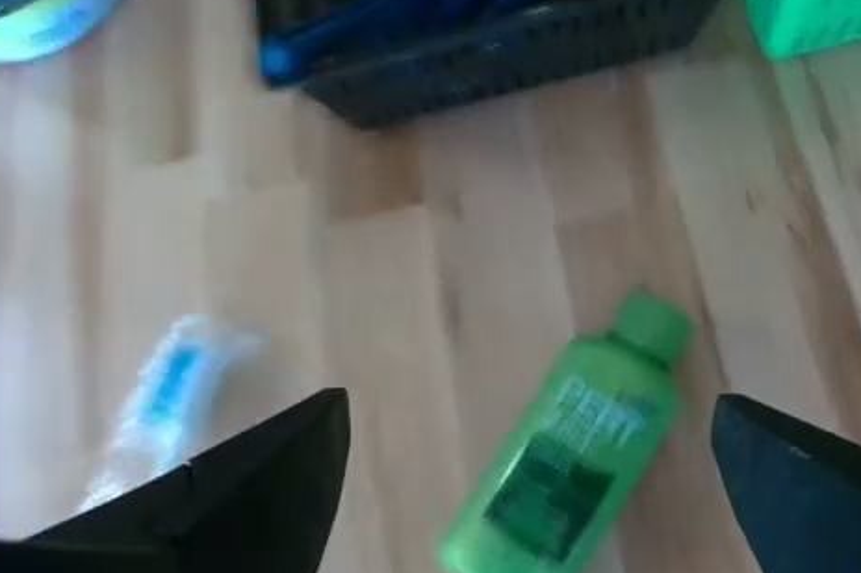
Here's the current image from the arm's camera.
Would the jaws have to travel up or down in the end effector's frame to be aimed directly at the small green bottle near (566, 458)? down
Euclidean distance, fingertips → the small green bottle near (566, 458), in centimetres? 7.0 centimetres
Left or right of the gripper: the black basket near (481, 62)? left
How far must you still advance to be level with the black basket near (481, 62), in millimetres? 121 millimetres
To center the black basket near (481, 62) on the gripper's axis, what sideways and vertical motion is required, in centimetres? 1.1 centimetres left; 7.0 centimetres up
